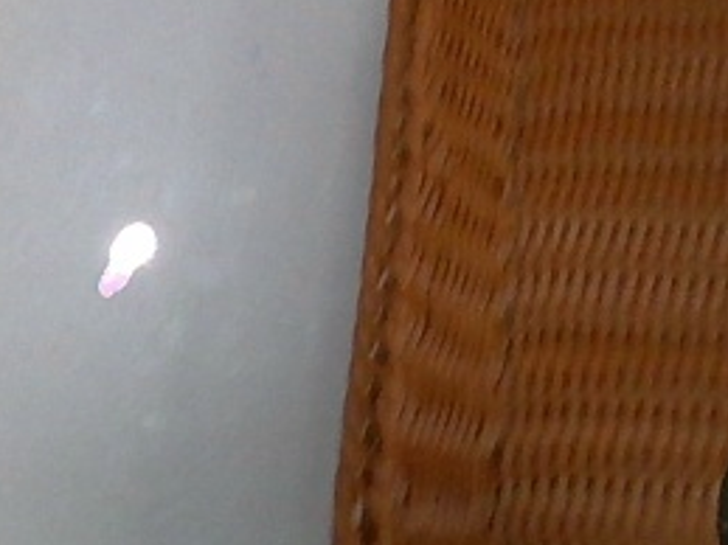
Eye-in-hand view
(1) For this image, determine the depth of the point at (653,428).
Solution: ~35.5 centimetres
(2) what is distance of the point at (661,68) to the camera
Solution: ~41.8 centimetres
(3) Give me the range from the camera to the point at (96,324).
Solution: ~39.8 centimetres
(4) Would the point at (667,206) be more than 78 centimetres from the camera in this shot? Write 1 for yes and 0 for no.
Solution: 0
